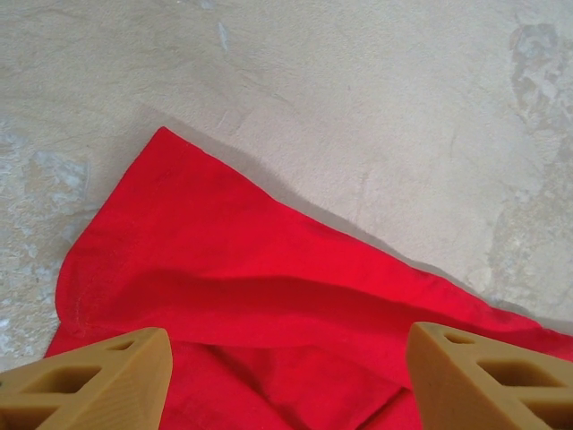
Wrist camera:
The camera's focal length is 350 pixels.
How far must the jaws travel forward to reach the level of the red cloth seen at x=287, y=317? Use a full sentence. For the fingertips to be even with the red cloth, the arm must advance 6.8 cm.
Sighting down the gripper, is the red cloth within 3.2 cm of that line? No.
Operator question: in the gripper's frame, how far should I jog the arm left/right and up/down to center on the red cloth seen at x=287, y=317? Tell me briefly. Go 0.1 cm to the right and 5.5 cm down.
